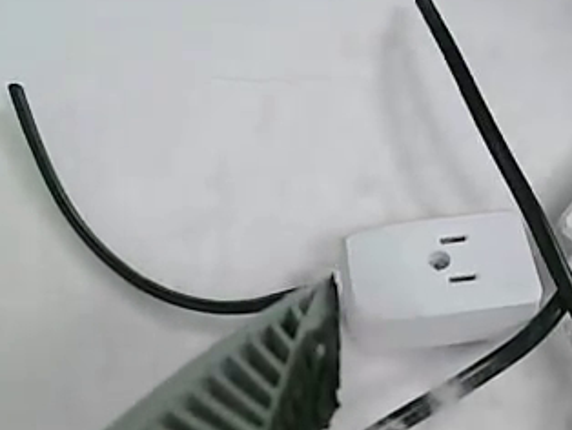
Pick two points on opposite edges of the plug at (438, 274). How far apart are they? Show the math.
Actual span: about 3.0 cm
Opposite edges: (433, 218), (446, 343)
Span in pixels = sqrt((446 - 433)^2 + (343 - 218)^2) = 126 px
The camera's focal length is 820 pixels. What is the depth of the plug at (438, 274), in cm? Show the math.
Distance from the camera = focal length * actual span / span in pixels = 820 * 3.0 / 126 = 19.5 cm
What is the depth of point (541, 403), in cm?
19.6
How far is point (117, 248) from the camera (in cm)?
21.2
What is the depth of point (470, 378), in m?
0.187
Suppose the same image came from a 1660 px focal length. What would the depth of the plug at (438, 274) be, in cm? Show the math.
Distance from the camera = focal length * actual span / span in pixels = 1660 * 3.0 / 126 = 39.5 cm
